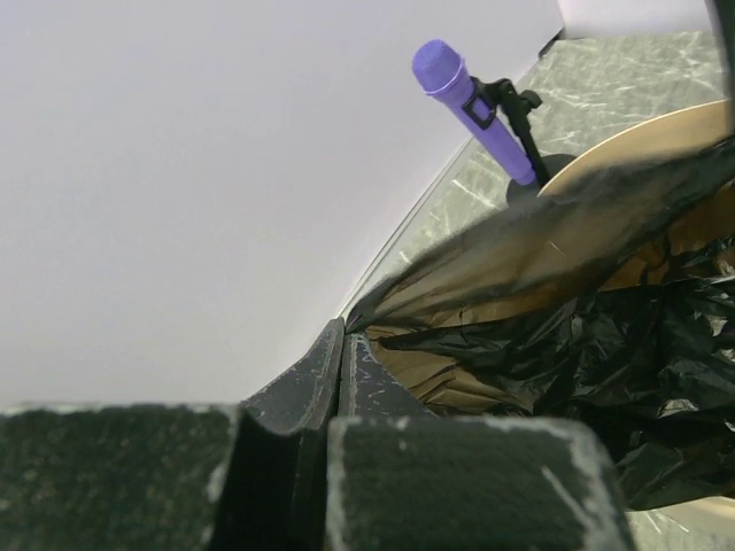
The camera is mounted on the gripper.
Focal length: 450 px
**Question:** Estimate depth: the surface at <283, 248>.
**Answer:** 0.640 m

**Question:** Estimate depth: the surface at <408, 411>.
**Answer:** 0.078 m

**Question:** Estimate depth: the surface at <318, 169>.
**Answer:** 0.632 m

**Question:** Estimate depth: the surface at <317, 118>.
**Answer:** 0.603 m

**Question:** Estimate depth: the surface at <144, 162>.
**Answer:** 0.496 m

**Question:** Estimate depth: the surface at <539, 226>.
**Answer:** 0.175 m

